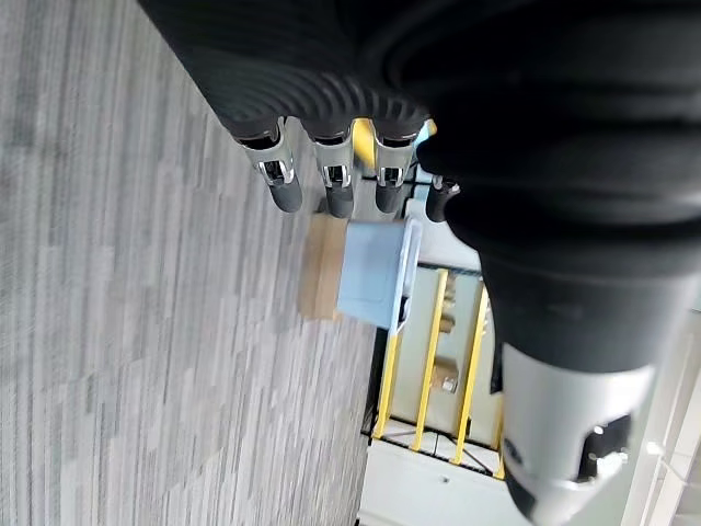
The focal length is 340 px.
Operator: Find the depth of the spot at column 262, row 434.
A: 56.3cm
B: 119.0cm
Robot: B
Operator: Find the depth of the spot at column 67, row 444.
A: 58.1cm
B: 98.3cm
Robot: A
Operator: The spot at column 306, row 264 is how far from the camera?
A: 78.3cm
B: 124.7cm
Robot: B
